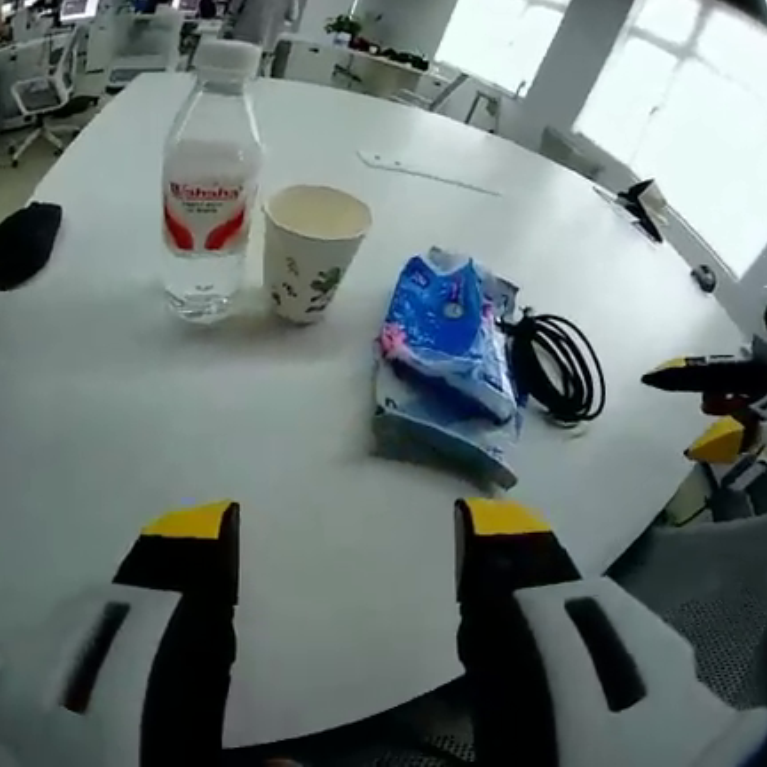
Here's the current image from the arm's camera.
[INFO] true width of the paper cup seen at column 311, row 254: 5.6 centimeters
